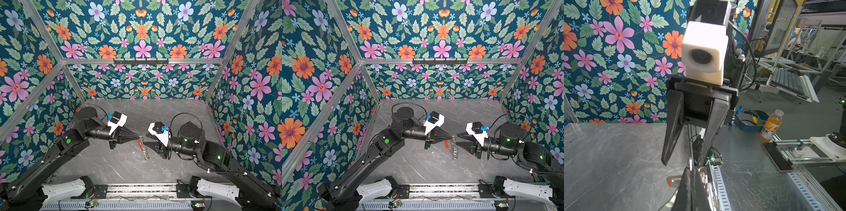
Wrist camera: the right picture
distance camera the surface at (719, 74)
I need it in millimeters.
Roughly 147 mm.
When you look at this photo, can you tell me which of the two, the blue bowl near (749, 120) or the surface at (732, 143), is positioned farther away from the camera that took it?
The blue bowl near (749, 120).
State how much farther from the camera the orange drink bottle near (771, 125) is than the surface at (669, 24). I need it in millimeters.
Roughly 181 mm.
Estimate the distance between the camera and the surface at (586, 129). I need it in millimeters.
Roughly 596 mm.
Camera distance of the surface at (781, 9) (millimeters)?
Roughly 464 mm.
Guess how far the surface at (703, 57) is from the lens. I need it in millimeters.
Roughly 98 mm.
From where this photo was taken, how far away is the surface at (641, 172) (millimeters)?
Roughly 485 mm.
